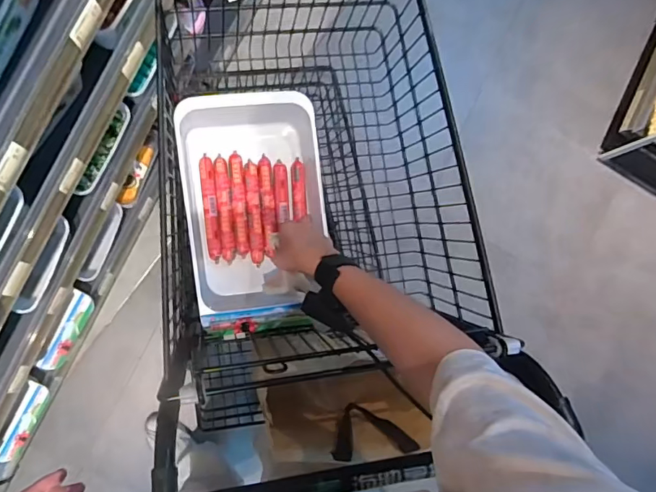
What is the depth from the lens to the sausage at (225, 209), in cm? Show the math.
Edges: (220, 156), (230, 262)
Physical span parallel to the image plane: about 17.3 cm
Span in the image = sqrt((230 - 220)^2 + (262 - 156)^2) = 106 px
Focal length: about 490 px
Depth = focal length * physical span / span in the image = 490 * 17.3 / 106 = 80.0 cm
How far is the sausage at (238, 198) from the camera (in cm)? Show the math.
Edges: (235, 152), (243, 257)
Physical span parallel to the image plane: about 17.1 cm
Span in the image = sqrt((243 - 235)^2 + (257 - 152)^2) = 105 px
Depth = focal length * physical span / span in the image = 490 * 17.1 / 105 = 79.8 cm
